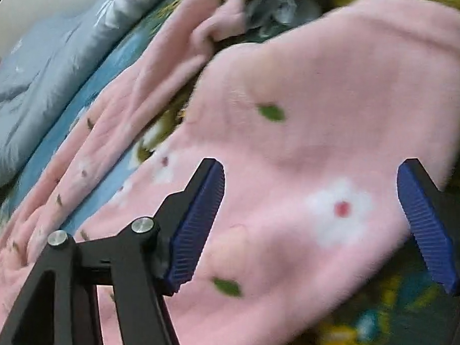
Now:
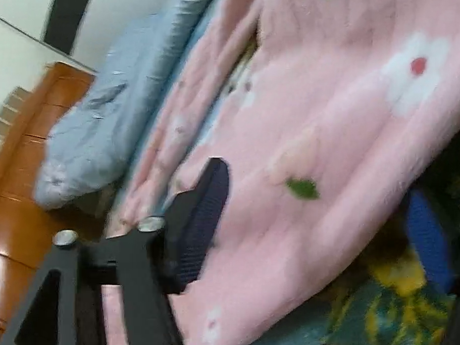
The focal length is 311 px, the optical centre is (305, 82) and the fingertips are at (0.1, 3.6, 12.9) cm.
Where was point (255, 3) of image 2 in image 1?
[179, 69]
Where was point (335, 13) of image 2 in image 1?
[271, 135]
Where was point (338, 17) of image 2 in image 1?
[273, 140]
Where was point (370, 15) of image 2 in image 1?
[305, 150]
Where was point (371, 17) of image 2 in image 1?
[305, 152]
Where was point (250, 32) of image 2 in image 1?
[169, 97]
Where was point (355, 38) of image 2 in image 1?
[286, 163]
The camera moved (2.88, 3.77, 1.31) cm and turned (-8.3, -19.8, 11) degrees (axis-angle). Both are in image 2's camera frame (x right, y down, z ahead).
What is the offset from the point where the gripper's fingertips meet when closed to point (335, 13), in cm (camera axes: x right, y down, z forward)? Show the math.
Same point in image 1: (271, 135)
Lens distortion: small
With the camera's turn undone = (271, 135) rotated by (8.3, 19.8, -11) degrees = (386, 85)
Disparity in y = 85 - 13 = 72 px
Pixels from centre = 85 - 82 = 3 px
Depth = (focal length * move down - pixels from centre * move ahead) / disparity = (311 * 3.77 - 3 * 1.31) / 72 = (1172.47 - 3.93) / 72 = 1168.54 / 72 = 16.2 cm
Right of the camera = (x - centre x) * depth / focal length = (335 - 305) * 16.2 / 311 = 1.6 cm
Down from the camera = (y - centre y) * depth / focal length = (13 - 82) * 16.2 / 311 = -3.6 cm
From the fingertips = (right, down, depth) - fingertips = (1.6, -3.6, 16.2) - (0.1, 3.6, 12.9) = (1.5, -7.2, 3.3) cm
Would the fingertips close on that exact spot? no
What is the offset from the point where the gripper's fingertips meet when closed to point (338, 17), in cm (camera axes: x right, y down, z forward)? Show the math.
Same point in image 1: (273, 140)
Lens distortion: small
With the camera's turn undone = (273, 140) rotated by (8.3, 19.8, -11) degrees = (389, 90)
Disparity in y = 90 - 17 = 73 px
Pixels from centre = 90 - 82 = 8 px
Depth = (focal length * move down - pixels from centre * move ahead) / disparity = (311 * 3.77 - 8 * 1.31) / 73 = (1172.47 - 10.48) / 73 = 1161.99 / 73 = 15.9 cm
Right of the camera = (x - centre x) * depth / focal length = (338 - 305) * 15.9 / 311 = 1.7 cm
Down from the camera = (y - centre y) * depth / focal length = (17 - 82) * 15.9 / 311 = -3.3 cm
From the fingertips = (right, down, depth) - fingertips = (1.7, -3.3, 15.9) - (0.1, 3.6, 12.9) = (1.6, -6.9, 3.0) cm
Would the fingertips close on that exact spot? no
